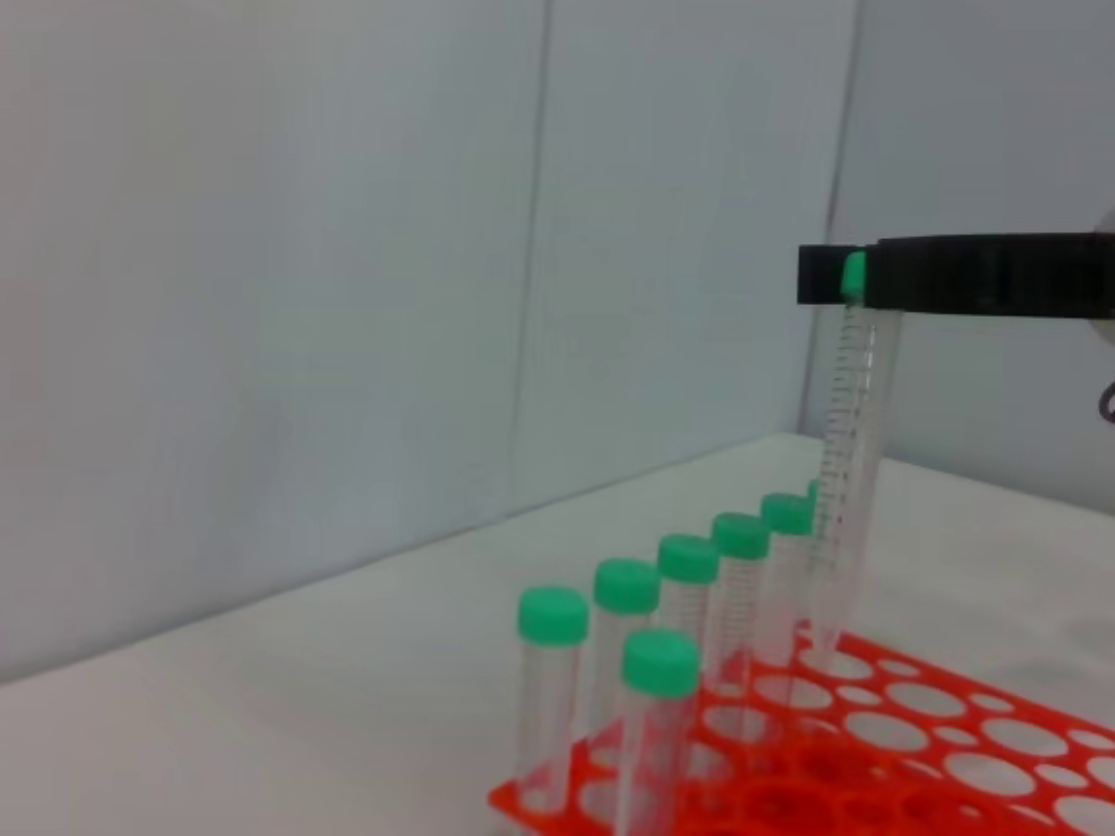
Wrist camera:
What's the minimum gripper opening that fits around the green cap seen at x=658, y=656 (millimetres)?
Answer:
Around 20 mm.
